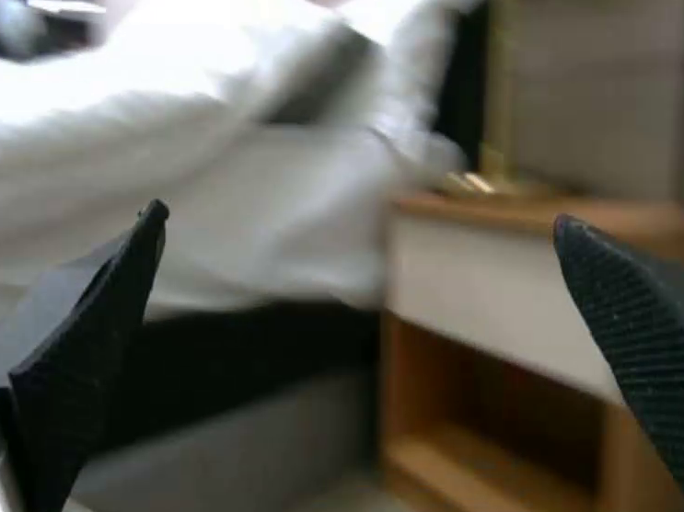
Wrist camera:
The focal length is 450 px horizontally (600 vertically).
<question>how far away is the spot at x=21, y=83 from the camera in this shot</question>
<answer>18.1 inches from the camera.</answer>
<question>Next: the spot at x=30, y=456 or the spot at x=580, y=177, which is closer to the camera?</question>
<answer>The spot at x=30, y=456 is closest.</answer>
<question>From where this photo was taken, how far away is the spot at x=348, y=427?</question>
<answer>The camera is 36.1 inches from the spot at x=348, y=427.</answer>
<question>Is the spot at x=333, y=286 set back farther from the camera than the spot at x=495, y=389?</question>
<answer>no</answer>
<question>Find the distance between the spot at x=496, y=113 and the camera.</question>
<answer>I'd estimate 32.9 inches.</answer>
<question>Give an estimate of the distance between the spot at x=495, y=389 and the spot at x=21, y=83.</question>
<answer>Roughly 38.4 inches in a straight line.</answer>
